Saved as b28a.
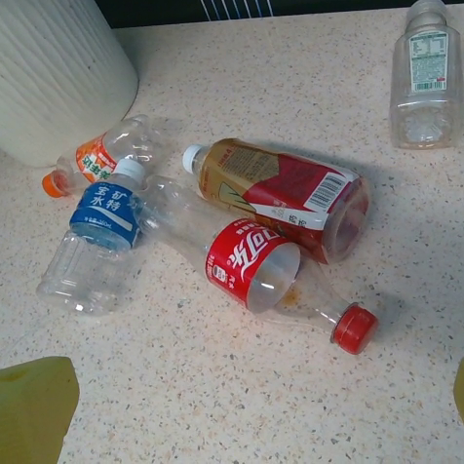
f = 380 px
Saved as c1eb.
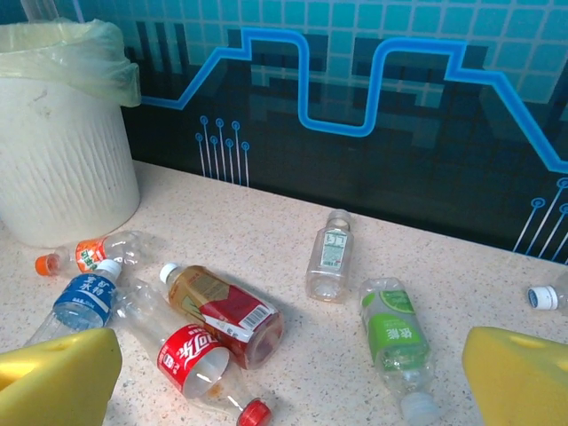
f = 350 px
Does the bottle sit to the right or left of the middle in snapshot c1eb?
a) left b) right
b

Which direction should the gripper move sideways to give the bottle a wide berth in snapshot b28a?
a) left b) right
a

